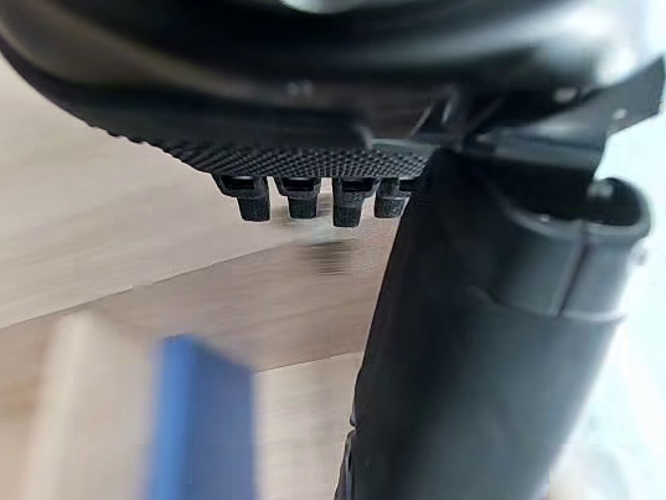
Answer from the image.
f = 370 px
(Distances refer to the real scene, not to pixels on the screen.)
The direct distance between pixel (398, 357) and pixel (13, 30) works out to 70 mm.
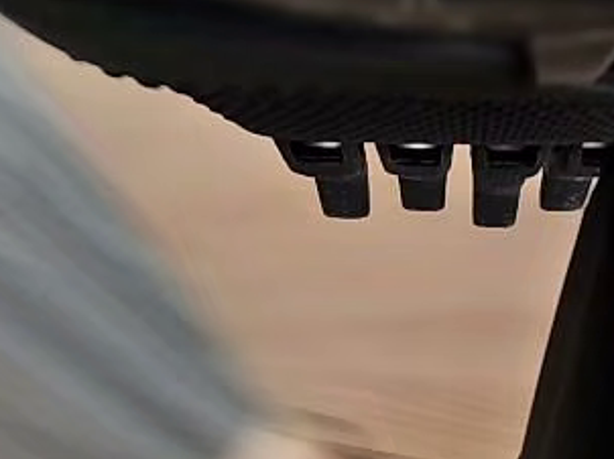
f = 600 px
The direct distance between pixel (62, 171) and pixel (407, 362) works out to 413 mm.
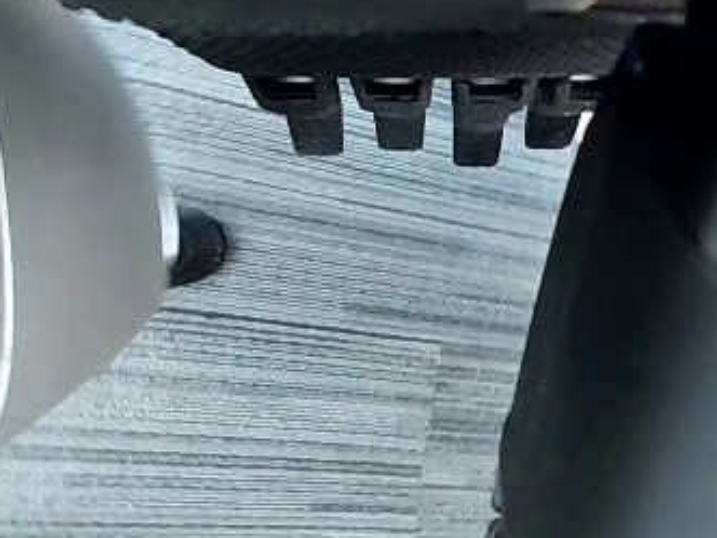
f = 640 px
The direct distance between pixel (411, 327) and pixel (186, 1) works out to 581 mm.
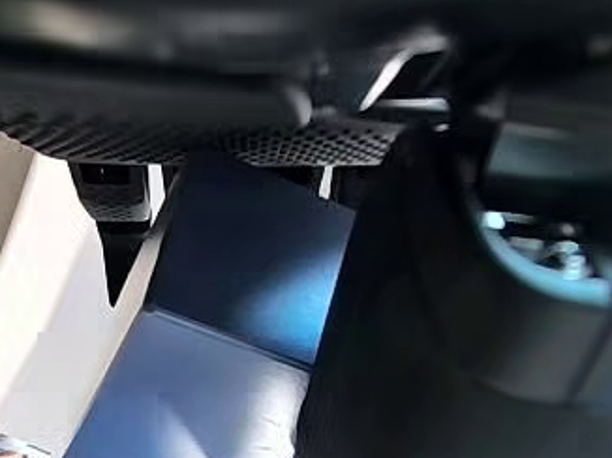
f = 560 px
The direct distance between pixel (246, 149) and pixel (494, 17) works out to 37 mm.
